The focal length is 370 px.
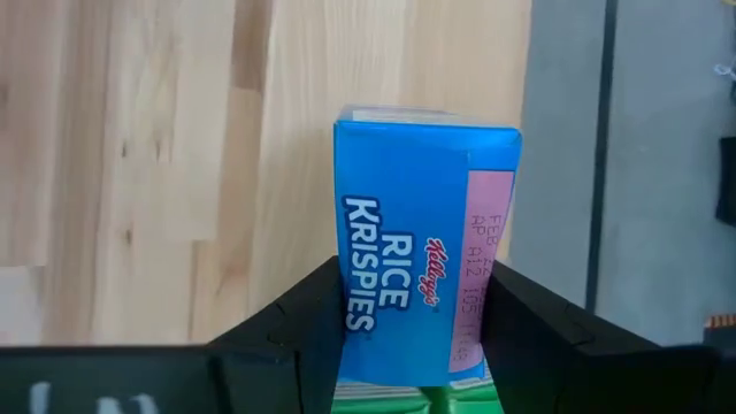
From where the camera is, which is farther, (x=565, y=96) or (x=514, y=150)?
(x=565, y=96)

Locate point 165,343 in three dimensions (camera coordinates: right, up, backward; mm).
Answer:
(-195, -125, -346)

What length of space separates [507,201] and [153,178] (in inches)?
13.40

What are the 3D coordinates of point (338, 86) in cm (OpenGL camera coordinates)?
(-2.2, 8.0, -24.2)

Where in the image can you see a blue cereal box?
(423, 235)

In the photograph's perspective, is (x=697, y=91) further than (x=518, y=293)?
Yes

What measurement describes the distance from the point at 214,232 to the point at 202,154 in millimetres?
75

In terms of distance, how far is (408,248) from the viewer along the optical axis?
0.088m

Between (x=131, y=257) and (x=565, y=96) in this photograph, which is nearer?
(x=131, y=257)

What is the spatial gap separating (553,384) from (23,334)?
0.412 metres

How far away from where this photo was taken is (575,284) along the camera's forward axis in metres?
1.659

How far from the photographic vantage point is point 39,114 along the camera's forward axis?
0.998ft

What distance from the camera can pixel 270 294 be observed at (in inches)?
9.20

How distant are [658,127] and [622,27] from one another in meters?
0.519

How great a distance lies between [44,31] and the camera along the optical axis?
0.302 metres

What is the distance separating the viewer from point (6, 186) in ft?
0.982

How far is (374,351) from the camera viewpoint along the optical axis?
0.317 feet

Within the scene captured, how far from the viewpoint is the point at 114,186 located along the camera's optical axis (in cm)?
32.5
